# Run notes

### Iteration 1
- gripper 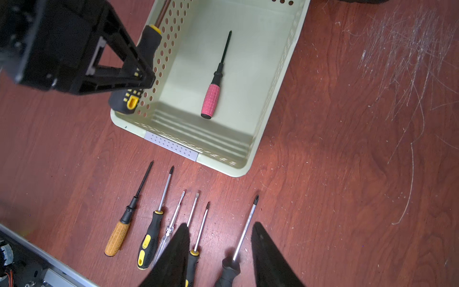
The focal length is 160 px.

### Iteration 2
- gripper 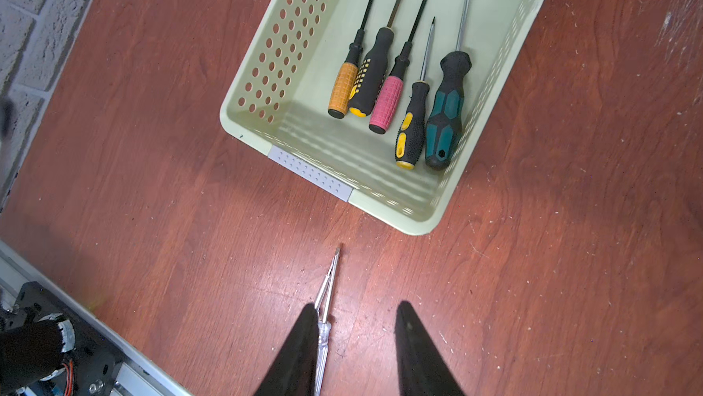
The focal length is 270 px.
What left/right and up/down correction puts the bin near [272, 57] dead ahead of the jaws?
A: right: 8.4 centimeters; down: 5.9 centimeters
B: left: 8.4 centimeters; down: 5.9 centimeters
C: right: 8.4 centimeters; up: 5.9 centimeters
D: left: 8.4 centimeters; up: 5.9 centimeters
D
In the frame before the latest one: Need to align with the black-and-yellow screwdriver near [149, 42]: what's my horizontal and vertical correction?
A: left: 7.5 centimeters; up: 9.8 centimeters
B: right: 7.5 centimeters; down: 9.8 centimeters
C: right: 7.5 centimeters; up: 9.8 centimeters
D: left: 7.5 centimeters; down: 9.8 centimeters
A
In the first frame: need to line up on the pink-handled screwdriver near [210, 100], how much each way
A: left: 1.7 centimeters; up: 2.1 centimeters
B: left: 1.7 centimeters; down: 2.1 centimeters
A
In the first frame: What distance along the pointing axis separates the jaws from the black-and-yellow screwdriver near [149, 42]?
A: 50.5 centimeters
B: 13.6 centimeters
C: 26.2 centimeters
B
